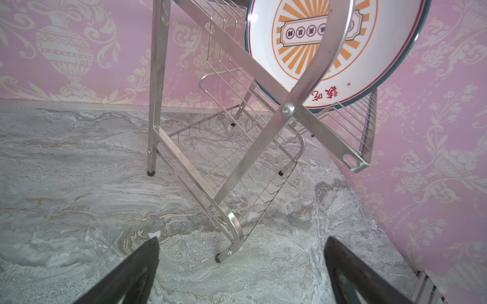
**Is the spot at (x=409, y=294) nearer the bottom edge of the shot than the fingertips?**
yes

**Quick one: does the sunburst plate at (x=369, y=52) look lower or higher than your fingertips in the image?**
higher

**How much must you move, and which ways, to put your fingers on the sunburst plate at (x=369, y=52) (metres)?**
0.154 meters right, 0.093 meters up, 0.164 meters forward

